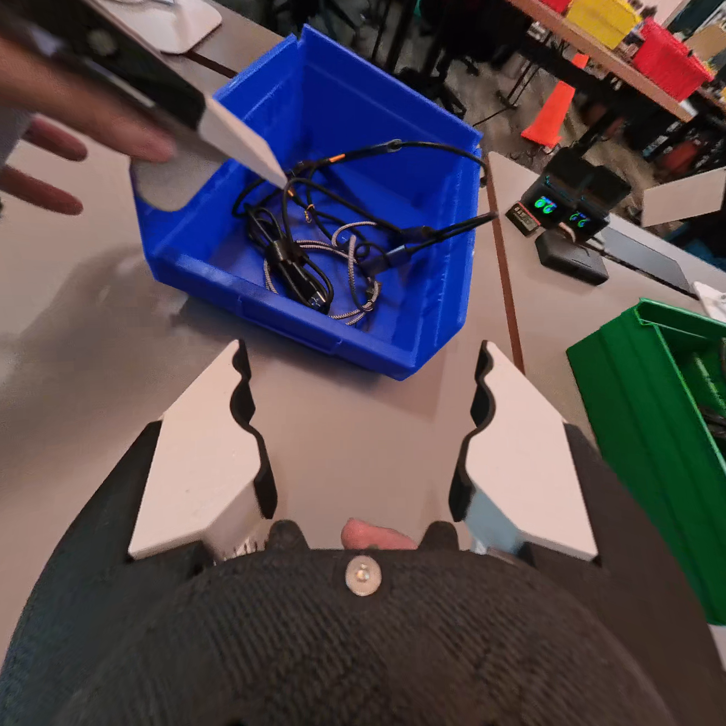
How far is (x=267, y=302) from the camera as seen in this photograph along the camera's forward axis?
8.47 inches

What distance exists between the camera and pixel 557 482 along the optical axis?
68 millimetres

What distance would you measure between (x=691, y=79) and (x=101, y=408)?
2240mm

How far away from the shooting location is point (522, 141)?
2.609 meters

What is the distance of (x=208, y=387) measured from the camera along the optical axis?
0.097 meters

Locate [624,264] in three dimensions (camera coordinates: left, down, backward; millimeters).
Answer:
(-522, -197, -608)

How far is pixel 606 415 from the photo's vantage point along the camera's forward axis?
351 mm

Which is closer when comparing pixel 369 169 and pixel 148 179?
pixel 148 179

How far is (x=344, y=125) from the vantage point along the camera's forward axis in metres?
0.357

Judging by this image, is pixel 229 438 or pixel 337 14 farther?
pixel 337 14

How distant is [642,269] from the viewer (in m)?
0.611

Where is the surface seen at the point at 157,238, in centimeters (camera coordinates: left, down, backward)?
(13.4, -8.2, -19.9)

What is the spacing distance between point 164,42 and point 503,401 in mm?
561

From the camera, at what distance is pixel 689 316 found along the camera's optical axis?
1.183 ft

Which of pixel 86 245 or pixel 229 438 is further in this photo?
pixel 86 245

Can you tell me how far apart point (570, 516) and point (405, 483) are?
0.201m

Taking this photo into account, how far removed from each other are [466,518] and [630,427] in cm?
36.2
